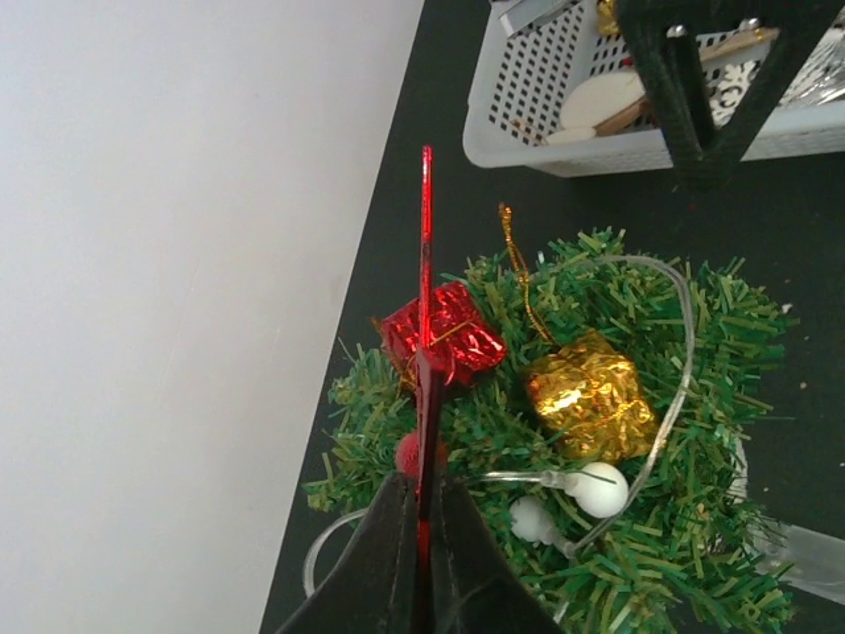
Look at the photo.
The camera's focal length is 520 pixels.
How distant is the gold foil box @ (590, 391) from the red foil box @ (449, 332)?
About 4.9 cm, straight-line.
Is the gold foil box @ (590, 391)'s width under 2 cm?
No
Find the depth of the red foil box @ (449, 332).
Estimated at 17.4 cm.
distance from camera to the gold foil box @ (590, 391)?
Somewhere near 16.1 cm.
